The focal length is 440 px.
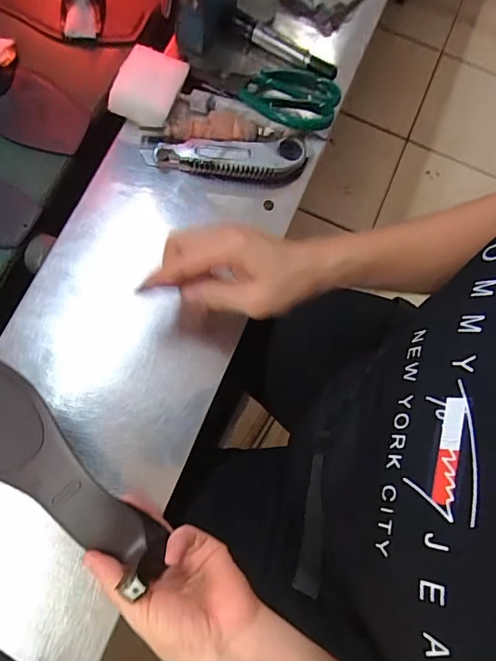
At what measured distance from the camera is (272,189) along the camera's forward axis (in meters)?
0.47

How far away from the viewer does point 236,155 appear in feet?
1.46

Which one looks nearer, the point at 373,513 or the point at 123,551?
the point at 373,513

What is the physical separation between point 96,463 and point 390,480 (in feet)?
0.80

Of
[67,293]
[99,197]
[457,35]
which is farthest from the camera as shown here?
[457,35]

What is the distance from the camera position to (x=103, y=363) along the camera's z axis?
38.2 cm

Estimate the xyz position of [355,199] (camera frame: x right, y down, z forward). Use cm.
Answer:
(34.2, -41.8, 149.1)

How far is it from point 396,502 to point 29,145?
0.49 m

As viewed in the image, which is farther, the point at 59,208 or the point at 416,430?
the point at 59,208

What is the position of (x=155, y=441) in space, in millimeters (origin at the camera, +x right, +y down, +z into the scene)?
(-83, 99, 377)

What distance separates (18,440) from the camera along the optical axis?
0.29 meters

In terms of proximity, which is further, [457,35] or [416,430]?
[457,35]

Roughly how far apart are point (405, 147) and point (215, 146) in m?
1.27

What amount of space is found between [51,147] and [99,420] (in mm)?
301

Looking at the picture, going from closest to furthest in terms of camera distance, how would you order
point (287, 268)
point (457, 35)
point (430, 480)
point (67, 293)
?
1. point (430, 480)
2. point (287, 268)
3. point (67, 293)
4. point (457, 35)

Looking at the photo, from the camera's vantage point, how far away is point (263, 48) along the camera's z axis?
0.52 metres

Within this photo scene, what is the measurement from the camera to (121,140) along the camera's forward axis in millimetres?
464

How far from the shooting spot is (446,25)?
1.58 metres

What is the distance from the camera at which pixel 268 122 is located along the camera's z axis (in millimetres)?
461

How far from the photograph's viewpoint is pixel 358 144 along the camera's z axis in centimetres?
139.9

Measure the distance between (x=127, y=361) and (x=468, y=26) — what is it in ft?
6.12

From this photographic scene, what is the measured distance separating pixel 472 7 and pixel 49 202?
71.04 inches

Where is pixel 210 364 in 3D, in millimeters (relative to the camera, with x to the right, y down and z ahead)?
(-36, 33, 405)
